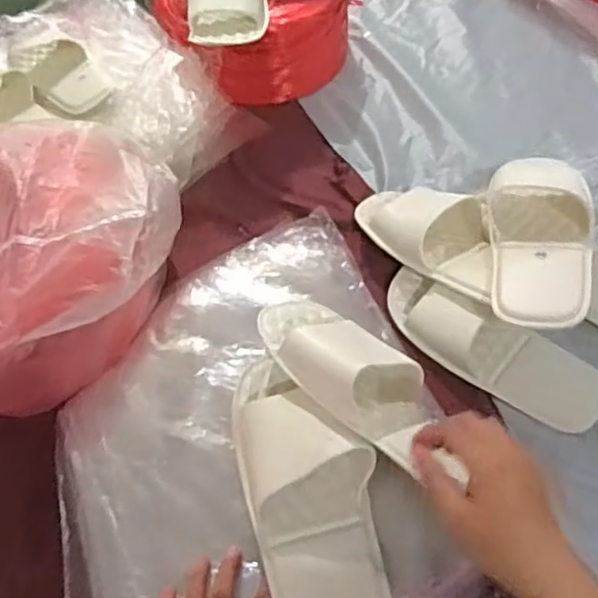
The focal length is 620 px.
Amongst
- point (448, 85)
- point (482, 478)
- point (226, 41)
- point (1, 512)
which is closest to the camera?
point (482, 478)

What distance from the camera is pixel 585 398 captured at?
577 mm

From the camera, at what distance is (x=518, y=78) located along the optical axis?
0.804m

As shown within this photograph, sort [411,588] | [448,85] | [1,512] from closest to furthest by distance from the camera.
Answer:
[411,588], [1,512], [448,85]

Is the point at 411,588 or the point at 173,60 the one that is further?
the point at 173,60

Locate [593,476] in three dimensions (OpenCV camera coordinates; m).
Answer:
(0.259, 0.153, 0.556)

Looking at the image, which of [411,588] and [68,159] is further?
[68,159]

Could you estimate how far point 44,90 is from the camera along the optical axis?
81.7 cm

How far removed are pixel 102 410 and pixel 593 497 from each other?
1.469 feet

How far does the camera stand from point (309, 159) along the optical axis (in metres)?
0.781

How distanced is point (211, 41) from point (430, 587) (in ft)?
1.987

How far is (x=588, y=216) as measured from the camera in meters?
0.601

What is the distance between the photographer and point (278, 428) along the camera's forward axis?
0.546 metres

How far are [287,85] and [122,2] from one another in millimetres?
297

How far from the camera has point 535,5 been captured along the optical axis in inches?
33.74

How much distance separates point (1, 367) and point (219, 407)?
7.63 inches

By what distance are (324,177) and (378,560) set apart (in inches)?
17.29

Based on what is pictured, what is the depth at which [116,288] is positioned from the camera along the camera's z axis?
1.732 feet

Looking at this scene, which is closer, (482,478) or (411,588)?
(482,478)

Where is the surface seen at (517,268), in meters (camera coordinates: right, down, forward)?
(0.208, -0.030, 0.586)

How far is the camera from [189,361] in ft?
2.034

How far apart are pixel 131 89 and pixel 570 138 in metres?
0.550

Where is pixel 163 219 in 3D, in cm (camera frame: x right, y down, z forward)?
(-12.7, -7.6, 58.0)
